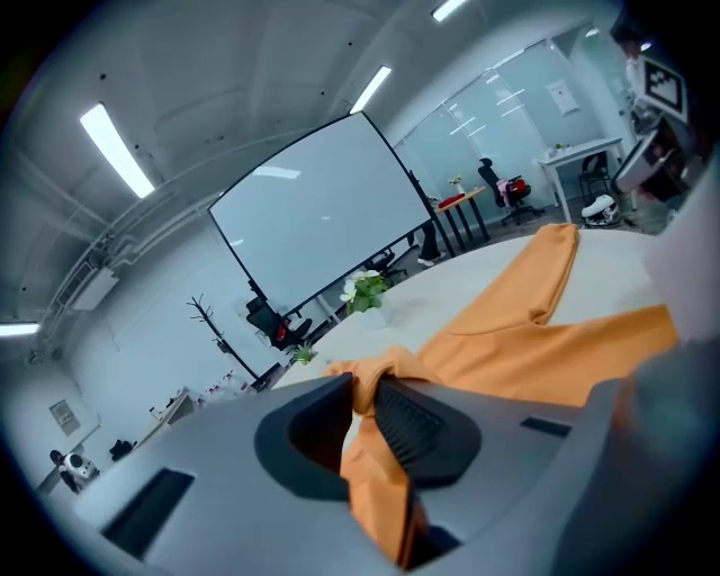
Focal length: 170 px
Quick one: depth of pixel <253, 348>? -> Around 2340 millimetres.
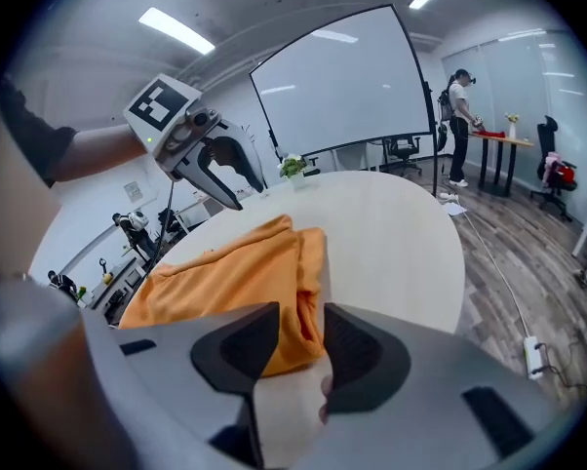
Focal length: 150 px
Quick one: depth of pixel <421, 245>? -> Around 166 millimetres.
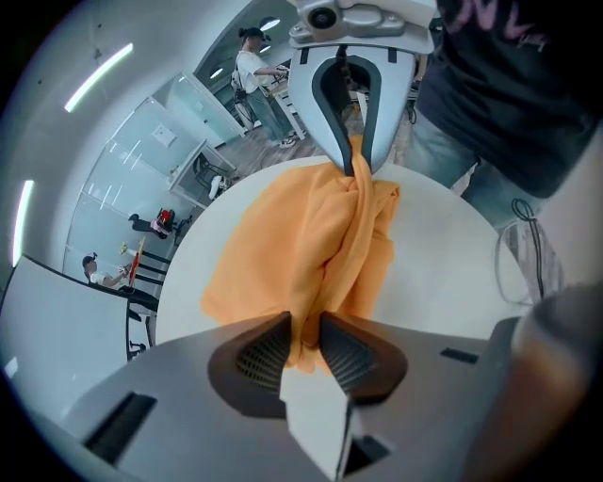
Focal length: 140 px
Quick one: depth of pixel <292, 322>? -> Around 100 millimetres.
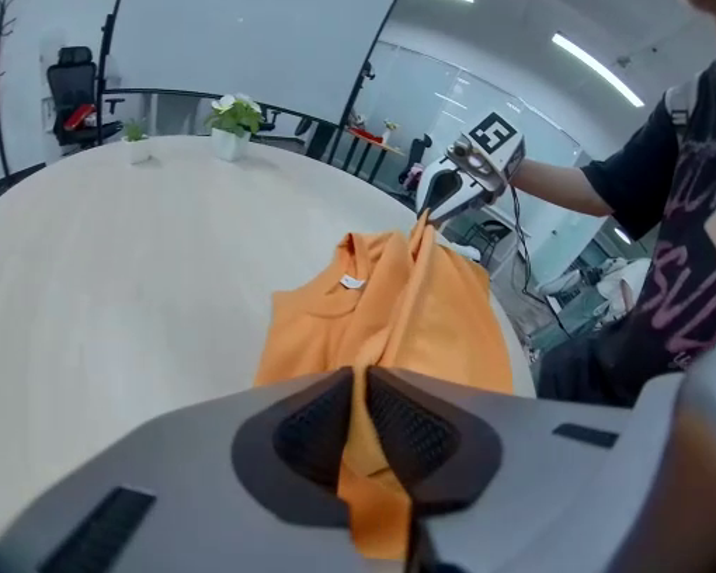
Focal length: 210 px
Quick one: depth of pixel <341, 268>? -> Around 267 millimetres.
